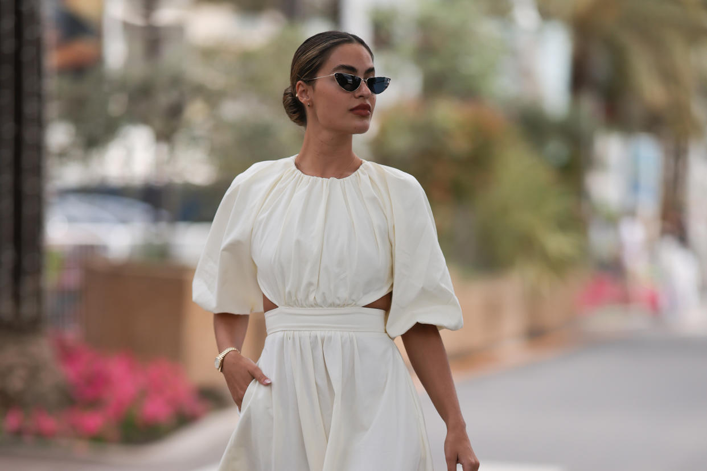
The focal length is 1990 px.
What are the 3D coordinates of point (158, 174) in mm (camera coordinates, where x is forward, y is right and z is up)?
(19009, -1863, 579)

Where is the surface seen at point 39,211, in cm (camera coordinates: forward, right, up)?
(1362, -215, 16)

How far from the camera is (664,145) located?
5832 cm

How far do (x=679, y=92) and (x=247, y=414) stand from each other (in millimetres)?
34742

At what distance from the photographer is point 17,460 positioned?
39.3ft

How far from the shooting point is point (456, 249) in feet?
85.5

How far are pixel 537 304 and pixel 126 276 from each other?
12.4 metres

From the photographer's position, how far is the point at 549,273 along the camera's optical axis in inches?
1067

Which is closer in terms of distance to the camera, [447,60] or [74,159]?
[74,159]

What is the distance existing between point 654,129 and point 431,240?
47267 millimetres

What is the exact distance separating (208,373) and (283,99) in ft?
37.6

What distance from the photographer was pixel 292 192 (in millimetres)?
4854

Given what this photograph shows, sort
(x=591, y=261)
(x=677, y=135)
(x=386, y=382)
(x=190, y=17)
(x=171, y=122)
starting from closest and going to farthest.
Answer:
(x=386, y=382) → (x=171, y=122) → (x=190, y=17) → (x=591, y=261) → (x=677, y=135)

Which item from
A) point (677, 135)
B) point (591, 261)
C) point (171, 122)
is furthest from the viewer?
point (677, 135)

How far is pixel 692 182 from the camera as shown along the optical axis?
78435 millimetres

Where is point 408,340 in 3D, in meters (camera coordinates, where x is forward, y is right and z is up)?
(4.79, 0.13, -0.25)

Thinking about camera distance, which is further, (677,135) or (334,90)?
(677,135)

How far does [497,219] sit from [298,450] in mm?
21869

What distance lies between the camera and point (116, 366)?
14431mm

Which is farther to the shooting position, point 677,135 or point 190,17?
point 677,135

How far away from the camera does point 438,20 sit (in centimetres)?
2905

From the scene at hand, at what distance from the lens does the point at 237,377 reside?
481cm

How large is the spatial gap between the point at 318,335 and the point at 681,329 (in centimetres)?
2585
